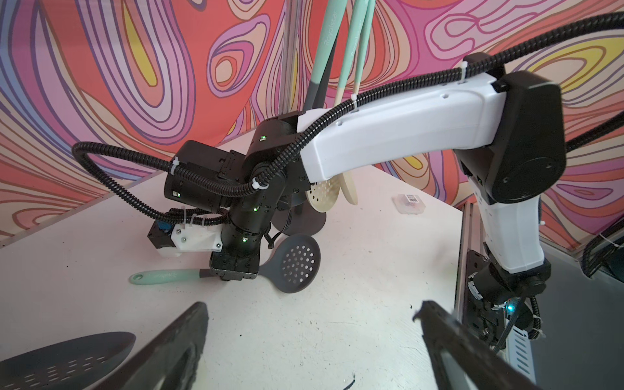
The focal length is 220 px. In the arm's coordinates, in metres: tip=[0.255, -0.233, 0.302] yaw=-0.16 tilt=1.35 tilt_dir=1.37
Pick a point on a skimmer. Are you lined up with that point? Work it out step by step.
Skimmer: at (299, 265)
Going straight down, the gripper lands: below the image
Error right in the image ≈ 0.019 m
Error up in the image ≈ 0.187 m
Image right, in the arm's axes = (cos(yaw), sin(yaw)) = (cos(-0.16), sin(-0.16)) = (0.987, -0.159)
Image up, in the arm's axes = (-sin(yaw), cos(yaw)) = (0.159, 0.987)
Move = error right * image right + error up * image up = 0.019 * (0.987, -0.159) + 0.187 * (0.159, 0.987) = (0.048, 0.182) m
Target = tip + move = (0.255, -0.233) + (0.048, 0.182) = (0.303, -0.051) m
Distance to move = sqrt(0.048^2 + 0.182^2) = 0.188 m
Lined up (within 0.02 m)? 0.188 >= 0.02, so no
